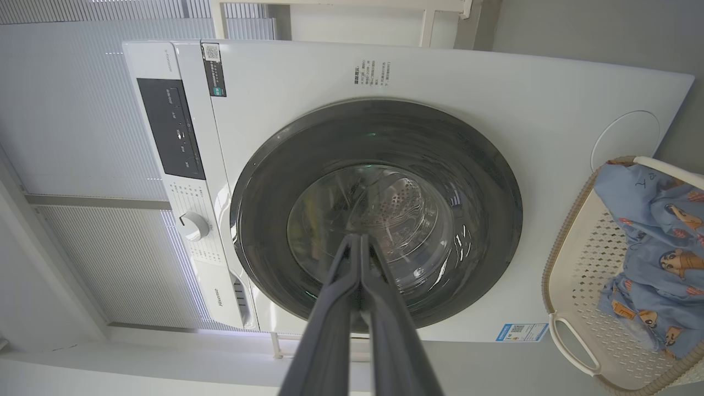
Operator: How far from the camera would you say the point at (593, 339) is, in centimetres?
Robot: Its depth is about 37.7 cm.
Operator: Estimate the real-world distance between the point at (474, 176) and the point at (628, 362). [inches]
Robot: About 12.9 in.
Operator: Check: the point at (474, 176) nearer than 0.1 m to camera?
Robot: No
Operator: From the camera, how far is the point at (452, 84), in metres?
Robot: I'd say 0.333 m.
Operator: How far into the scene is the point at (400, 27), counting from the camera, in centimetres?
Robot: Estimated at 101.1 cm.
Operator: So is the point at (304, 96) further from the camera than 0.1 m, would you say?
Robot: Yes
